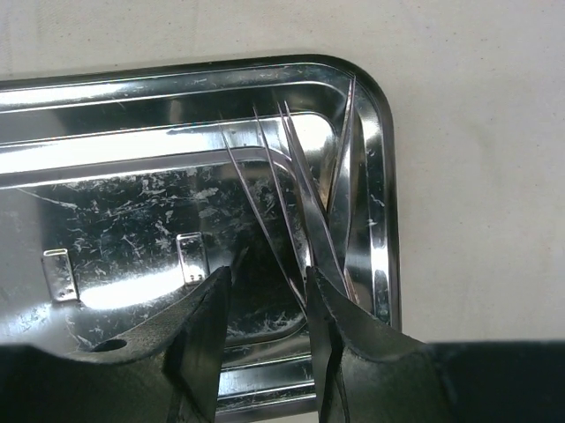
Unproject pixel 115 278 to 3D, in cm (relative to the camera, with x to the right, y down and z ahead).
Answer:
(-7.9, 3.0, 15.6)

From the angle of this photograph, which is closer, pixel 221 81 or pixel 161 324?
pixel 161 324

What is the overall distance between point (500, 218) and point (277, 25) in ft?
0.456

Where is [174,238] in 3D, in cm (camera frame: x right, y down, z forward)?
(-5.1, 1.1, 15.5)

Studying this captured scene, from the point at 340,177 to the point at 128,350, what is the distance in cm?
11.3

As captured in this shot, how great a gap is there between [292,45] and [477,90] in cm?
8.6

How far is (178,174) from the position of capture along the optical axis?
5.92 inches

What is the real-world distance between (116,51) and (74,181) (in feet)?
0.187

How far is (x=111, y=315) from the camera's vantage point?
159 millimetres

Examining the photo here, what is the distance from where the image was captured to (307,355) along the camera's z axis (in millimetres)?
172

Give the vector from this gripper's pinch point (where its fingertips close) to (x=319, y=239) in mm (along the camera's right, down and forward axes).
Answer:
(22, -13, 12)

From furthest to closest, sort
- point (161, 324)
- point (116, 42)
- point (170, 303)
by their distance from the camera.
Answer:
1. point (170, 303)
2. point (116, 42)
3. point (161, 324)

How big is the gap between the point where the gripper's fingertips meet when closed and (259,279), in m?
0.016

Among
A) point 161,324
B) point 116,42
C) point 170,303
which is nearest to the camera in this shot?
point 161,324

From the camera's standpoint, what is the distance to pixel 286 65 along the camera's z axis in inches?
5.62

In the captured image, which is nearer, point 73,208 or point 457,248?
point 73,208

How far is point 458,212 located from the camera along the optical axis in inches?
6.53

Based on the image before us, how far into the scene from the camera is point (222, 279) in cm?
12.5

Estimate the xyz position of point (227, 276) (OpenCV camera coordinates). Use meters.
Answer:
(-0.024, 0.024, 0.134)

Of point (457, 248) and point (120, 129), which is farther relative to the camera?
point (457, 248)

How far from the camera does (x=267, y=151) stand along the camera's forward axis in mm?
152

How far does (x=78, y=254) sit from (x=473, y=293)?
192mm

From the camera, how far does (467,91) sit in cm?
15.5

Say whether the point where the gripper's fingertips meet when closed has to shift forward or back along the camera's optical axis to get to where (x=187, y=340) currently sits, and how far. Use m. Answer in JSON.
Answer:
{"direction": "back", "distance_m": 0.072}

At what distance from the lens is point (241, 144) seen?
0.493ft

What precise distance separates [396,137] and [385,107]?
16mm

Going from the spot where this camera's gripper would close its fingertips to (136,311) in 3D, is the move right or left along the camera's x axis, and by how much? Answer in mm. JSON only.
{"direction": "left", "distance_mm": 63}
